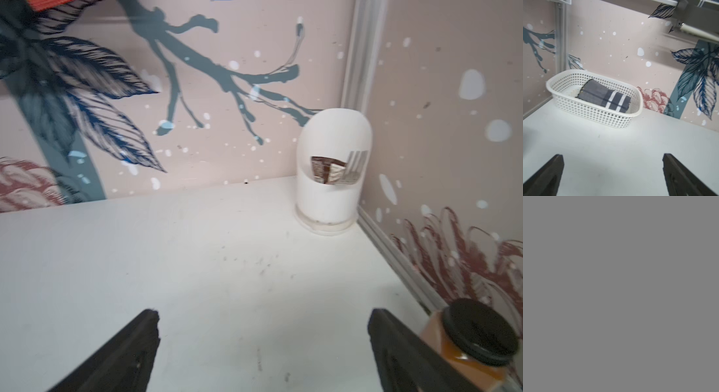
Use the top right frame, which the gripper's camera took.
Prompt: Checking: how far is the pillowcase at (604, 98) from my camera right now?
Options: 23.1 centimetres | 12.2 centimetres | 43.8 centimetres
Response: 43.8 centimetres

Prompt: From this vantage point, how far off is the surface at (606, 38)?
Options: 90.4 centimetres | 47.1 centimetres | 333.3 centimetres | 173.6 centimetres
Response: 47.1 centimetres

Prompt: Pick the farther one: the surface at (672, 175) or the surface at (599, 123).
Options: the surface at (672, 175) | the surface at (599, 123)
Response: the surface at (599, 123)

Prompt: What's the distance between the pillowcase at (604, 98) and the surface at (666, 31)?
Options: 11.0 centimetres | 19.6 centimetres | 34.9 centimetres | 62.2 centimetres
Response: 34.9 centimetres

